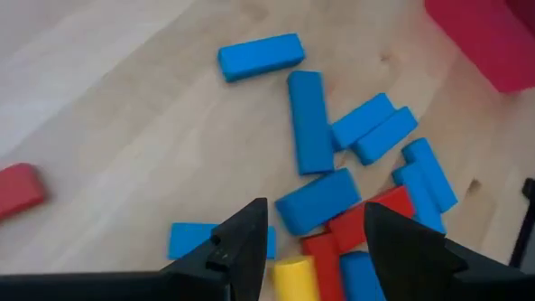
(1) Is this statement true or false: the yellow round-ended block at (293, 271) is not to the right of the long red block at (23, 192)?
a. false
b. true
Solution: a
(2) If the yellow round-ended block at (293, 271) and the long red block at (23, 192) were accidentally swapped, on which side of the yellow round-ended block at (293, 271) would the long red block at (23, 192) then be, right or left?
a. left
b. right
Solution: b
